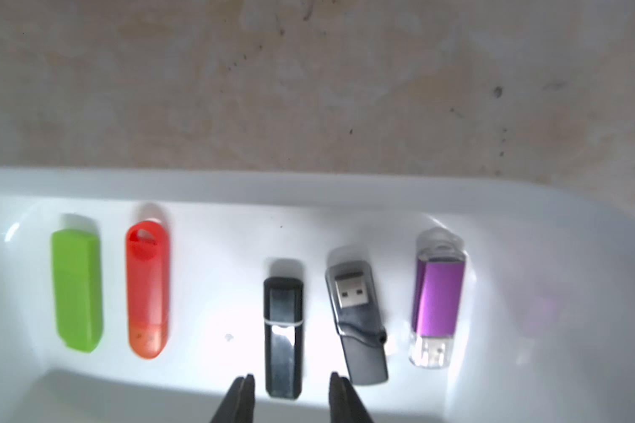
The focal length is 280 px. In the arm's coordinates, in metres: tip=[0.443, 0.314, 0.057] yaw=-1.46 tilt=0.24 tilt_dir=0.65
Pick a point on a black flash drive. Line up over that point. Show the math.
Black flash drive: at (283, 335)
Where the gripper would land: (289, 332)
Offset right in the image ≈ -0.003 m
Offset up in the image ≈ -0.002 m
Image right, in the arm's axes = (cos(yaw), sin(yaw)) = (cos(-1.46), sin(-1.46)) = (0.111, -0.994)
Image up, in the arm's axes = (-sin(yaw), cos(yaw)) = (0.994, 0.111)
Move = offset right × image right + offset up × image up = -0.003 × (0.111, -0.994) + (-0.002) × (0.994, 0.111) = (-0.002, 0.003) m
Goal = tip + move = (0.443, 0.314) + (-0.002, 0.003) = (0.441, 0.317) m
Length of the move = √((-0.002)² + 0.003²) = 0.004 m
Lined up already (within 0.02 m)? 0.004 < 0.02, so yes
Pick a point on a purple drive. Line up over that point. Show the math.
Purple drive: at (438, 300)
Where the gripper would land: (289, 332)
Offset right in the image ≈ 0.060 m
Offset up in the image ≈ 0.018 m
Image right, in the arm's axes = (cos(yaw), sin(yaw)) = (cos(-1.46), sin(-1.46)) = (0.111, -0.994)
Image up, in the arm's axes = (-sin(yaw), cos(yaw)) = (0.994, 0.111)
Move = offset right × image right + offset up × image up = 0.060 × (0.111, -0.994) + 0.018 × (0.994, 0.111) = (0.025, -0.058) m
Goal = tip + move = (0.443, 0.314) + (0.025, -0.058) = (0.468, 0.256) m
Length of the move = √(0.025² + (-0.058)²) = 0.063 m
Lined up already (within 0.02 m)? 0.063 ≥ 0.02, so no
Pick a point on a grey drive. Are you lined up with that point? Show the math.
Grey drive: at (359, 326)
Where the gripper would land: (289, 332)
Offset right in the image ≈ 0.030 m
Offset up in the image ≈ 0.006 m
Image right, in the arm's axes = (cos(yaw), sin(yaw)) = (cos(-1.46), sin(-1.46)) = (0.111, -0.994)
Image up, in the arm's axes = (-sin(yaw), cos(yaw)) = (0.994, 0.111)
Move = offset right × image right + offset up × image up = 0.030 × (0.111, -0.994) + 0.006 × (0.994, 0.111) = (0.009, -0.029) m
Goal = tip + move = (0.443, 0.314) + (0.009, -0.029) = (0.452, 0.285) m
Length of the move = √(0.009² + (-0.029)²) = 0.030 m
Lined up (within 0.02 m)? 0.030 ≥ 0.02, so no
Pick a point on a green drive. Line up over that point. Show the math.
Green drive: at (77, 287)
Where the gripper would land: (289, 332)
Offset right in the image ≈ -0.101 m
Offset up in the image ≈ 0.015 m
Image right, in the arm's axes = (cos(yaw), sin(yaw)) = (cos(-1.46), sin(-1.46)) = (0.111, -0.994)
Image up, in the arm's axes = (-sin(yaw), cos(yaw)) = (0.994, 0.111)
Move = offset right × image right + offset up × image up = -0.101 × (0.111, -0.994) + 0.015 × (0.994, 0.111) = (0.004, 0.102) m
Goal = tip + move = (0.443, 0.314) + (0.004, 0.102) = (0.447, 0.416) m
Length of the move = √(0.004² + 0.102²) = 0.102 m
Lined up already (within 0.02 m)? 0.102 ≥ 0.02, so no
